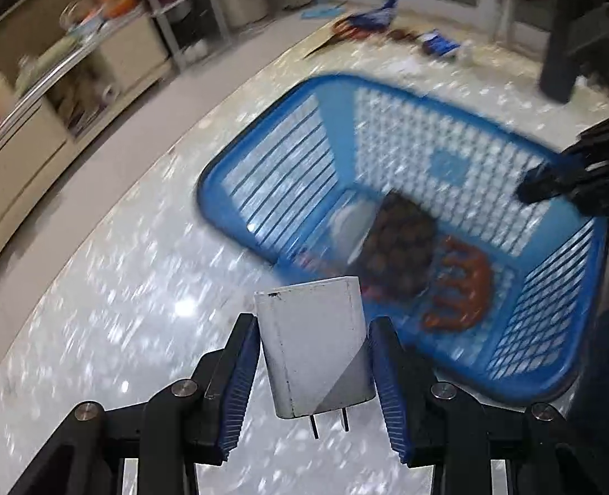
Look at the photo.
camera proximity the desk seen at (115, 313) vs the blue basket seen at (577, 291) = The blue basket.
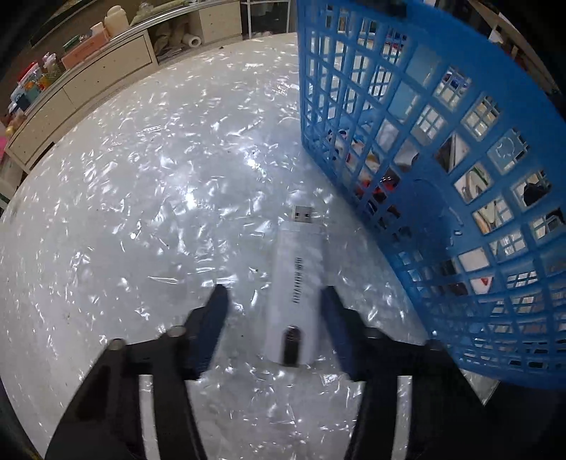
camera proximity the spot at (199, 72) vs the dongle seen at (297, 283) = The dongle seen at (297, 283).
